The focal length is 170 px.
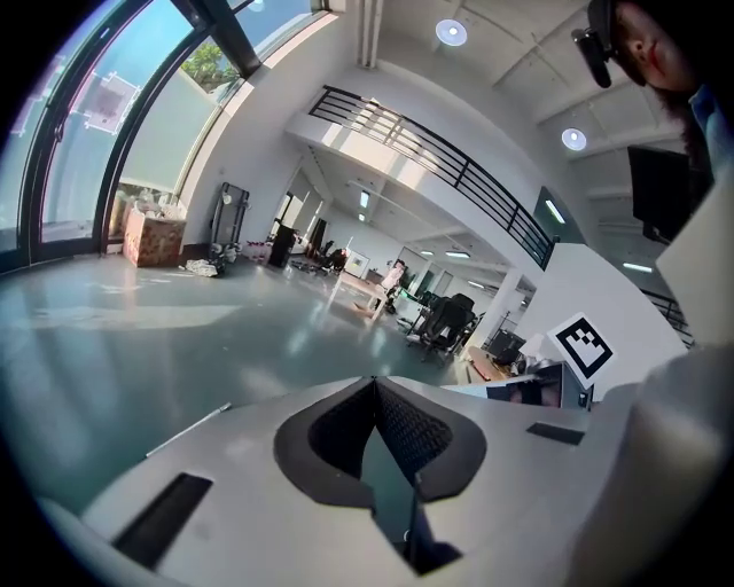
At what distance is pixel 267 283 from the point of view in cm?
233.8

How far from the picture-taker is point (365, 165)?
251.7cm

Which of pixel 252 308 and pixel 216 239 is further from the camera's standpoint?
pixel 216 239

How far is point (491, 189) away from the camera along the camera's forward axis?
9.213 feet

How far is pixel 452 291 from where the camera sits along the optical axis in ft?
17.87

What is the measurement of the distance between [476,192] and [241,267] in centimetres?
440.1

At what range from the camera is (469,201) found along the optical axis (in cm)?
266.9

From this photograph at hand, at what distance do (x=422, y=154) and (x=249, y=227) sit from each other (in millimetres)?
3514

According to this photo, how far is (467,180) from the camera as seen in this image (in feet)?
9.07

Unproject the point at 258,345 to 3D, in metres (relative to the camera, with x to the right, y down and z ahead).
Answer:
(-0.887, 0.408, 1.205)

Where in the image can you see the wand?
(188,429)

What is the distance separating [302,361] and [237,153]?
9.229 feet

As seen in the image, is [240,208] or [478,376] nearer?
[240,208]

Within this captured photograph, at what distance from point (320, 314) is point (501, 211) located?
401.4 cm

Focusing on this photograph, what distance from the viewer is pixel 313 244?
5196 mm

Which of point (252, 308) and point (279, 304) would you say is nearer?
point (252, 308)

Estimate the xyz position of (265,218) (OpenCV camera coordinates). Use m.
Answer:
(-2.265, -1.617, 3.229)

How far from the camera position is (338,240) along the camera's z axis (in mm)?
5290
